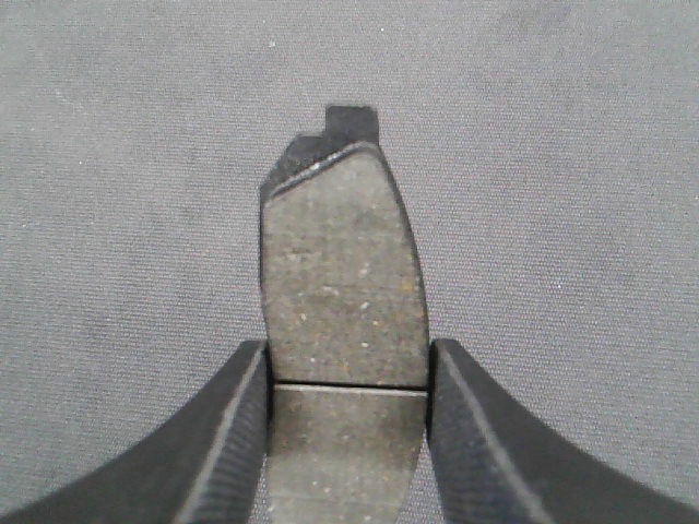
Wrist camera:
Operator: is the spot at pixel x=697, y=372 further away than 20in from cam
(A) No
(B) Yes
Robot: A
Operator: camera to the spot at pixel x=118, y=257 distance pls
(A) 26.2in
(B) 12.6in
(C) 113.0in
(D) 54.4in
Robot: B
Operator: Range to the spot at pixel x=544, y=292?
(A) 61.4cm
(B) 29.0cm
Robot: B
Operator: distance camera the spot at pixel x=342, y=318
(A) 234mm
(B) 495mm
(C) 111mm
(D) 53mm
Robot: C
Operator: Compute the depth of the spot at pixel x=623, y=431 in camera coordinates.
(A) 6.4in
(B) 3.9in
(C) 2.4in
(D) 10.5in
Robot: D
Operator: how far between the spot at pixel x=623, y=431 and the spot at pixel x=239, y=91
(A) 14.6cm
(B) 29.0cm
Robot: B
